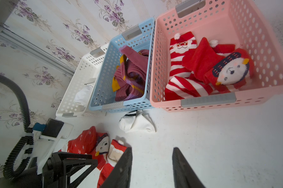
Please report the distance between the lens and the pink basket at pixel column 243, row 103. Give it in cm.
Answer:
~19.8 cm.
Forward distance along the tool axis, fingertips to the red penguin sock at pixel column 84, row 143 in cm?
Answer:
~17.3 cm.
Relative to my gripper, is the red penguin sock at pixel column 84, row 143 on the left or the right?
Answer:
Left.
